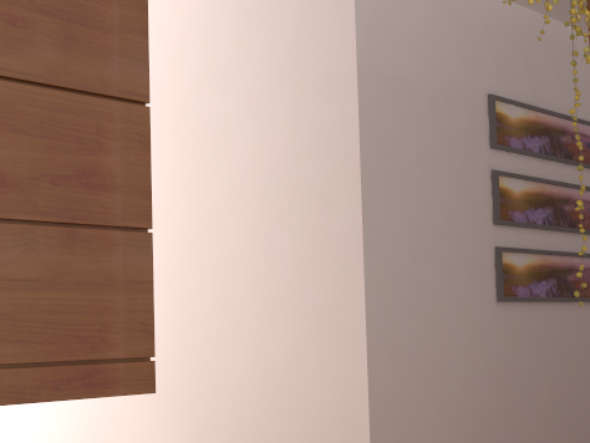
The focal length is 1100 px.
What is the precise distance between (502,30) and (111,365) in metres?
3.00

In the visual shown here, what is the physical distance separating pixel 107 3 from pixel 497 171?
2489 mm

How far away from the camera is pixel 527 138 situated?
17.1ft

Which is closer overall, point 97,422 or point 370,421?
point 370,421

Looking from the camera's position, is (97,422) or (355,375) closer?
(355,375)

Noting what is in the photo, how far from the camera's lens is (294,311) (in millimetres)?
4450

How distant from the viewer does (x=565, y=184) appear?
5.45 m

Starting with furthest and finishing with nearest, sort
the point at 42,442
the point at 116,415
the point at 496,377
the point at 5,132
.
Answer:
the point at 42,442
the point at 116,415
the point at 496,377
the point at 5,132

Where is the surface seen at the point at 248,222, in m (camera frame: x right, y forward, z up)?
(-0.19, 4.65, 0.00)

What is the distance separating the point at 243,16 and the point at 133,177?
196 cm

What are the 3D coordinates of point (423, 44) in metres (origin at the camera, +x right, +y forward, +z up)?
(0.55, 4.66, 0.75)

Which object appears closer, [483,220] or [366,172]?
[366,172]

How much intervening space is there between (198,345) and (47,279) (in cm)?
213

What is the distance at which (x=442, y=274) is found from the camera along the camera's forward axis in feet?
15.1

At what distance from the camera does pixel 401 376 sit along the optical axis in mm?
4332

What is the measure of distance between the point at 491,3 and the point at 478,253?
119cm

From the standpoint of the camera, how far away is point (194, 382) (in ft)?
15.8

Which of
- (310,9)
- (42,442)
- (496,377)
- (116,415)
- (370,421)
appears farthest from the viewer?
(42,442)

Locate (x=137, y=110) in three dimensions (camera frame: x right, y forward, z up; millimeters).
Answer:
(-415, 2984, 295)

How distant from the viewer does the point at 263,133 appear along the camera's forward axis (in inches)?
182

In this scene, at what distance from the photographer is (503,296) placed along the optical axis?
16.1 feet

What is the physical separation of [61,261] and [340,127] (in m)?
1.81

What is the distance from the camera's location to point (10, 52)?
271 centimetres
